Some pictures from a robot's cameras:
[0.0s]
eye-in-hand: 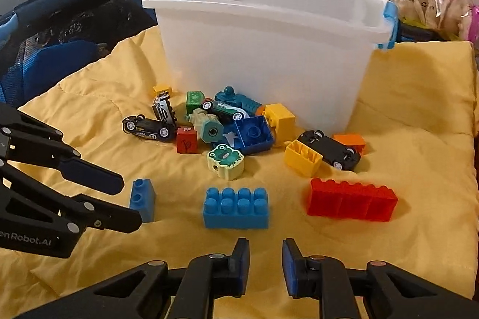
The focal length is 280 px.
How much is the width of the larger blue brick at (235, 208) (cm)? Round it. 3
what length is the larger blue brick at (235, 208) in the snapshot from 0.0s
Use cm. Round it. 5
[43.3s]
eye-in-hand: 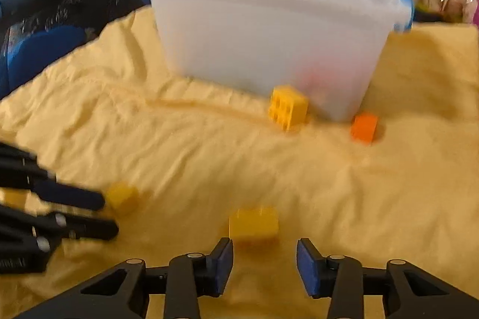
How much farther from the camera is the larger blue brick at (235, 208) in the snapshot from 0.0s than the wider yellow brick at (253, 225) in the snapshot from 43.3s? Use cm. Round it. 3
